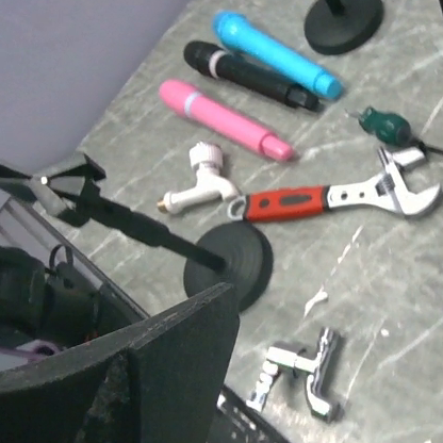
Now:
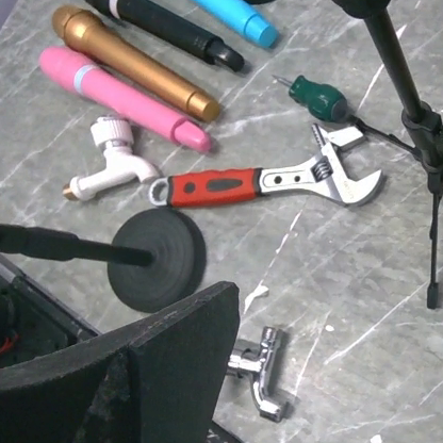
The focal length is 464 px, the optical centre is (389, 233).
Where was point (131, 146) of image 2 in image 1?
[219, 168]
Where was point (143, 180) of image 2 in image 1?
[225, 198]
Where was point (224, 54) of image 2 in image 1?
[301, 97]
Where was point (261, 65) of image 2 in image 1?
[335, 103]
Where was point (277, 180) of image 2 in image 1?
[343, 196]
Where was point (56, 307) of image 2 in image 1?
[134, 311]
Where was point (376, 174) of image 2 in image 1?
[435, 188]
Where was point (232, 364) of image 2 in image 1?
[290, 365]
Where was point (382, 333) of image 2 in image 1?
[437, 338]
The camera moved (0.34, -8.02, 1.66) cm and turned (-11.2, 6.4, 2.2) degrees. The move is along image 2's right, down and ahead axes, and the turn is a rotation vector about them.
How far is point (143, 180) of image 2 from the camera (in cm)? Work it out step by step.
Same point in image 1: (225, 198)
Lens distortion: small
Without the rotation = (225, 198) rotated by (11.2, -6.4, -2.2) degrees = (154, 108)
Disparity in y = 108 - 180 = -72 px
Pixels from centre = 108 - 233 = -125 px
Depth = (focal length * move down - pixels from centre * move ahead) / disparity = (464 * (-8.02) - (-125) * 1.66) / (-72) = (-3721.28 - (-207.5)) / (-72) = -3513.78 / (-72) = 48.8 cm
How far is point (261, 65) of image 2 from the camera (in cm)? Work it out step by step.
Same point in image 1: (335, 103)
Lens distortion: small
Without the rotation = (335, 103) rotated by (11.2, -6.4, -2.2) degrees = (267, -3)
Disparity in y = -3 - 65 = -68 px
Pixels from centre = -3 - 233 = -236 px
Depth = (focal length * move down - pixels from centre * move ahead) / disparity = (464 * (-8.02) - (-236) * 1.66) / (-68) = (-3721.28 - (-391.76)) / (-68) = -3329.52 / (-68) = 49.0 cm
